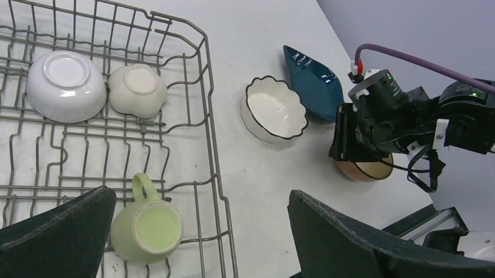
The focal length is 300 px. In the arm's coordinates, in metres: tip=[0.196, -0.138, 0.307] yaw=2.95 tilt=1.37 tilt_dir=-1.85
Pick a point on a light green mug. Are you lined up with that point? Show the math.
Light green mug: pixel (148, 227)
Where the gripper would land if it went straight down: (123, 261)
Error right in the image ≈ 0.012 m
Error up in the image ≈ 0.028 m
Image right, in the arm's axes = (cos(yaw), sin(yaw)) = (cos(2.95), sin(2.95)) = (-0.982, 0.190)
Image up, in the arm's axes = (-sin(yaw), cos(yaw)) = (-0.190, -0.982)
Move = error right · image right + error up · image up = 0.012 · (-0.982, 0.190) + 0.028 · (-0.190, -0.982) = (-0.017, -0.025) m
Target = tip + move = (0.196, -0.138) + (-0.017, -0.025) = (0.179, -0.163) m
Distance to move = √((-0.017)² + (-0.025)²) = 0.030 m
Lined up (within 0.02 m)? 0.030 ≥ 0.02, so no
